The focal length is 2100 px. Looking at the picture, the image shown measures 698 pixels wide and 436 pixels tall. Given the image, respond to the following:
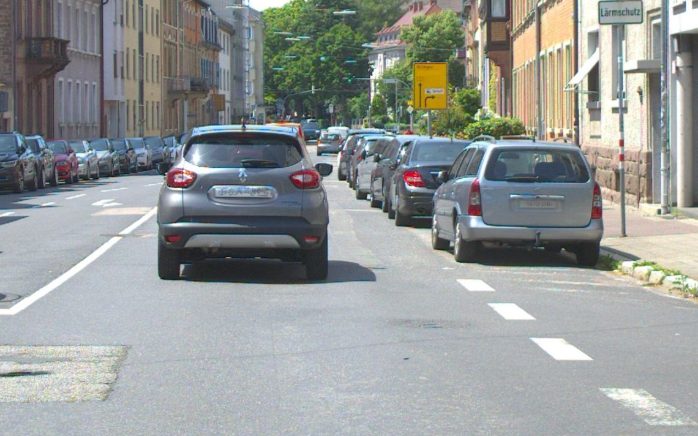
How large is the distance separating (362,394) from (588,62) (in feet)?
119

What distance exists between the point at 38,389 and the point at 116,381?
591mm

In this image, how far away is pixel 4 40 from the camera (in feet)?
235

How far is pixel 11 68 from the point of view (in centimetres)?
7899

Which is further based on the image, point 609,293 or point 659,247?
point 659,247

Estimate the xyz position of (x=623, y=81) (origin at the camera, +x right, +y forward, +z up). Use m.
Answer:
(5.39, 41.35, 2.67)

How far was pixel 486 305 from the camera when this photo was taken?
18.5 m

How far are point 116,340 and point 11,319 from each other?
5.84ft

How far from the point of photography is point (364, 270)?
23267 millimetres

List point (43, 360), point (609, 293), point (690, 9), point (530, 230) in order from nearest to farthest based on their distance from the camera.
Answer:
point (43, 360) < point (609, 293) < point (530, 230) < point (690, 9)

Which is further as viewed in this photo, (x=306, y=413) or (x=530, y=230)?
(x=530, y=230)

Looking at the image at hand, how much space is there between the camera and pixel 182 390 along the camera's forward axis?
12382 millimetres

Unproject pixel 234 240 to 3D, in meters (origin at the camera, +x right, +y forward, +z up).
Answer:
(-1.11, 20.46, -0.22)

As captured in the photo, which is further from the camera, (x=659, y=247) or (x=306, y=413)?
(x=659, y=247)

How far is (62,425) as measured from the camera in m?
10.9

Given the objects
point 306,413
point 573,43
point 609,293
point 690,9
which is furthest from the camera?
point 573,43

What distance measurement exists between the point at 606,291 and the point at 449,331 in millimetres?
4391

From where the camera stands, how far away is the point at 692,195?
3340 cm

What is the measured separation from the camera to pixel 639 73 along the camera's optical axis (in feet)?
131

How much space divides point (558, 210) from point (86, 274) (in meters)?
5.49

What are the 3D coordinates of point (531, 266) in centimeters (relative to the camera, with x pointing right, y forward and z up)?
(209, 2420, -54)

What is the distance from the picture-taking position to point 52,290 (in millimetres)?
19413

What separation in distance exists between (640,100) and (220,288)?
64.1 ft
